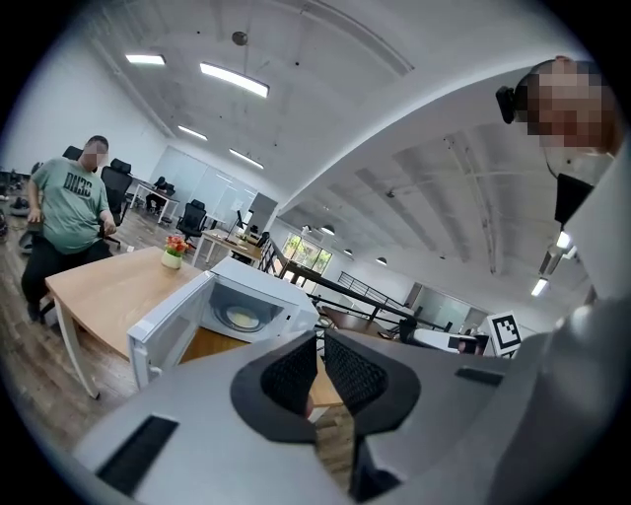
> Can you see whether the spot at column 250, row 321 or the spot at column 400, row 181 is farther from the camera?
spot at column 400, row 181
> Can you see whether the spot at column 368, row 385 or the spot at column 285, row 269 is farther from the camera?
spot at column 285, row 269
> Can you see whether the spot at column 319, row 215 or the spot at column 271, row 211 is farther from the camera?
spot at column 319, row 215
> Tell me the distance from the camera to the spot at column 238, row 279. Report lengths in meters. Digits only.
0.50
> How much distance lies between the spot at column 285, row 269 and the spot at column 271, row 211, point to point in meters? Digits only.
4.59
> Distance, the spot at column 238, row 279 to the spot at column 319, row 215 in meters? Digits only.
6.25
